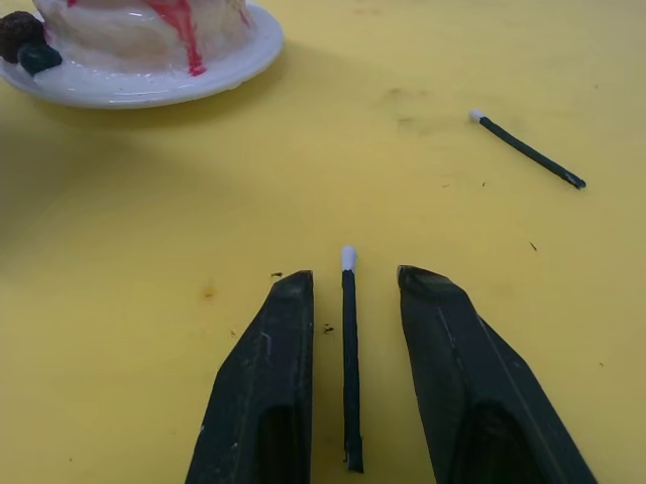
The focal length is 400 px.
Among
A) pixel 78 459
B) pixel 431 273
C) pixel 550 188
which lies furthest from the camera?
pixel 550 188

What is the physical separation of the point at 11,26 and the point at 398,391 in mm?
191

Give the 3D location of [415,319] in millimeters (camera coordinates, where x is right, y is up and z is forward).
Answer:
(20, -18, 87)

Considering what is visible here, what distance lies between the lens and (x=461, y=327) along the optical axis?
7.3 cm

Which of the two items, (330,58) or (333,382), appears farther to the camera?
(330,58)

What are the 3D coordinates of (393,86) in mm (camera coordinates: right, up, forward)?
(32, 70, 180)

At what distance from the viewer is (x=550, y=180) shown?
0.459 feet

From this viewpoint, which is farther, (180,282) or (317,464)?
(180,282)

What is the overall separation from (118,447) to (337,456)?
0.043 metres

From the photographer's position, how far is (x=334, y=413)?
0.270 feet

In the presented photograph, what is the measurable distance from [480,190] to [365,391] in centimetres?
8.3

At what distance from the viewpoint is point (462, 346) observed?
6.8 cm

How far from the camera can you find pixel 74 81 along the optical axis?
0.144m

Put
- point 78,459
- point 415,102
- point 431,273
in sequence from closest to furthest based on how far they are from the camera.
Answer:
point 78,459 < point 431,273 < point 415,102

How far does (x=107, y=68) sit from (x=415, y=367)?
151mm

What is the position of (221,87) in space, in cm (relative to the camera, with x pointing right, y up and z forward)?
(-3.9, 5.8, 15.0)

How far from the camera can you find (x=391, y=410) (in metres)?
0.083

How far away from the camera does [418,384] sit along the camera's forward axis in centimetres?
8.4

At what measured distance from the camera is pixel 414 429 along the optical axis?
0.081 m

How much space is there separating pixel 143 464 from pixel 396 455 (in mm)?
49

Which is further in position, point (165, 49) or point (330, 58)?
point (330, 58)

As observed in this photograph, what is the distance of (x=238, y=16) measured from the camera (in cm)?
16.2
